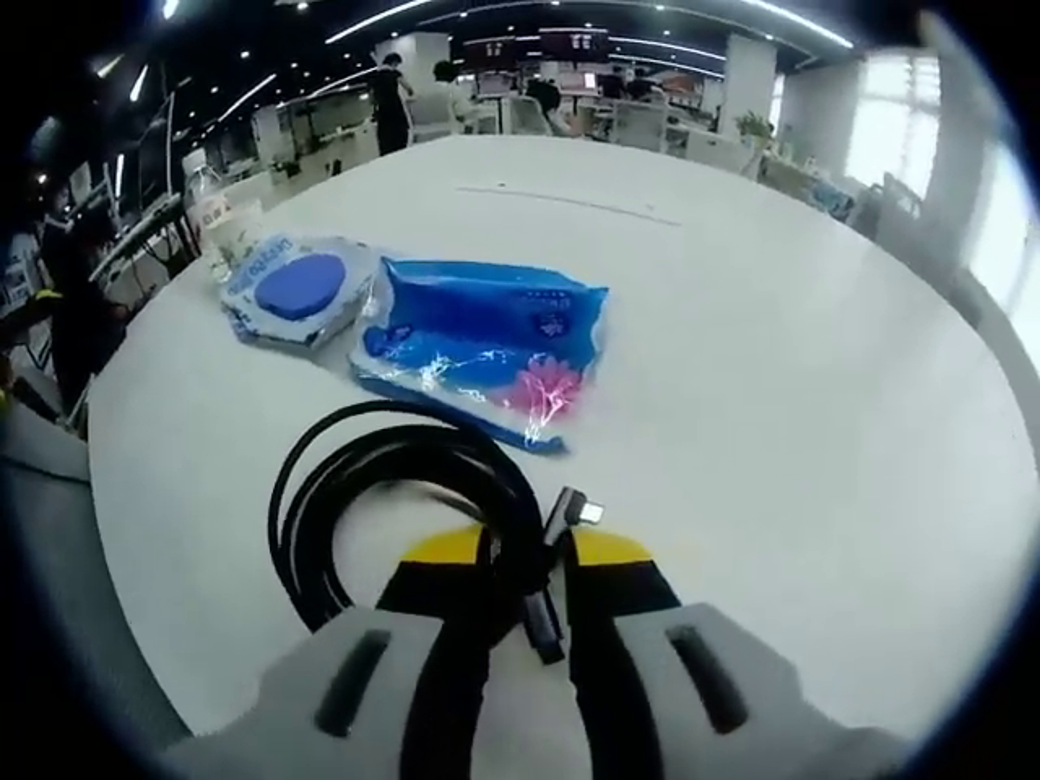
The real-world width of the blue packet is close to 76 mm.
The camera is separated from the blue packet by 173 mm.
